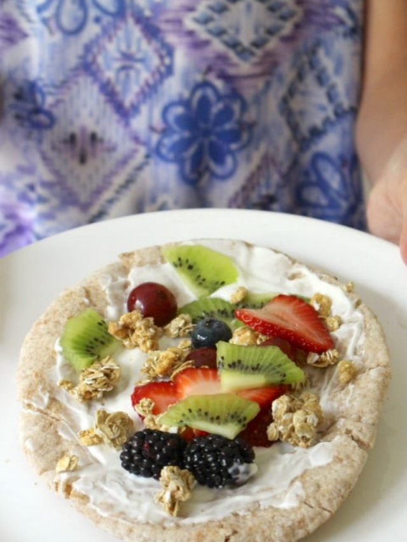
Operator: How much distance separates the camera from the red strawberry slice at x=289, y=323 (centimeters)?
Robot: 48.4 cm
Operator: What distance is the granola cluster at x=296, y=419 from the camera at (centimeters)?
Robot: 43.3 cm
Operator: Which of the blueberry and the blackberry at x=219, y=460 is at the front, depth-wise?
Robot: The blackberry
